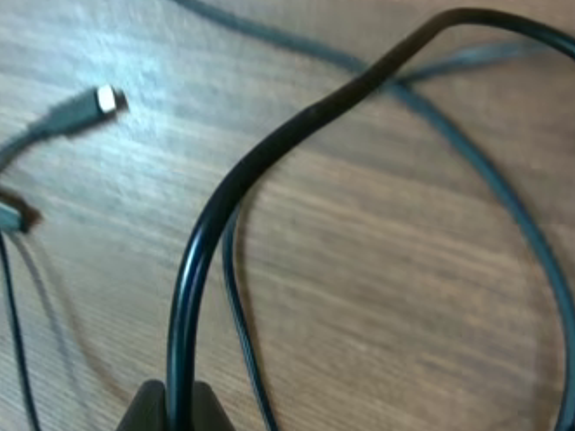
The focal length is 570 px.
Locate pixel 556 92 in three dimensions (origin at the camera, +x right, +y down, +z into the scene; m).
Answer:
(0.073, -0.034, 0.173)

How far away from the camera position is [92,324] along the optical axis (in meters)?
0.208

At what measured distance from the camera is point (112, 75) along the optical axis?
8.17 inches

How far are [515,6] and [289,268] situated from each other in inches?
4.02

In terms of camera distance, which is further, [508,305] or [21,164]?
[21,164]

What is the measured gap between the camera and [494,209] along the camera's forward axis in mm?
176

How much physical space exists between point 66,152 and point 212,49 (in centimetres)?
7.1

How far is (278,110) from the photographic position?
7.55 inches

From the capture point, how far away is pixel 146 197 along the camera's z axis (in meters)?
0.203

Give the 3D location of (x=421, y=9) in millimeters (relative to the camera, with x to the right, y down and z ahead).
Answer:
(40, -63, 181)

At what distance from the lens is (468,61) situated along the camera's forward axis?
17.8 centimetres

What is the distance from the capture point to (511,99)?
17.5 centimetres

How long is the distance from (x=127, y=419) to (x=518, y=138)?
141mm

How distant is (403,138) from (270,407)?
3.81 inches

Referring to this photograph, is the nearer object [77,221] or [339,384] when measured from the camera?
[339,384]

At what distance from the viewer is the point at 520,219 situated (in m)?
0.174

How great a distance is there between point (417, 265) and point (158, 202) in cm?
9.0

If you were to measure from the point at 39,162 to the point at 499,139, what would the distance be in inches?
6.49

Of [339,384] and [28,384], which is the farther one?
[28,384]

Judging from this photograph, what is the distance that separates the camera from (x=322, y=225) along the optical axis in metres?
0.188

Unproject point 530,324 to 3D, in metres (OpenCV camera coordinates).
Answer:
(0.066, 0.030, 0.173)
